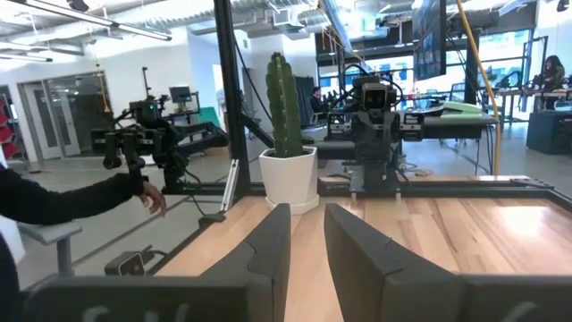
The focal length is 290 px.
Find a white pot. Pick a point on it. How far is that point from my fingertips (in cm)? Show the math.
Where the fingertips would meet: at (311, 211), depth ≈ 10.9 cm
White pot: at (290, 173), depth ≈ 64.2 cm
Ahead = object depth - fingertip depth = 64.2 - 10.9 = 53.3 cm
Right of the fingertips ≈ 0.5 cm
Down from the fingertips ≈ 0.5 cm
Straight-line distance = √(ahead² + right² + down²) = √(53.3² + 0.5² + 0.5²) = 53.3 cm
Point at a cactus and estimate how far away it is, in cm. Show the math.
Position in the image: (281, 92)
Edges: (277, 52), (289, 156)
Span in the image = √((289 - 277)² + (156 - 52)²) = 105 px
Physical span ≈ 22.8 cm
Distance = focal length × physical span / span in the image = 290 × 22.8 / 105 = 63.0 cm
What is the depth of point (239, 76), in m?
0.794
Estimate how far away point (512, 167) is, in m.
3.522
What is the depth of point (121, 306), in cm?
3.5
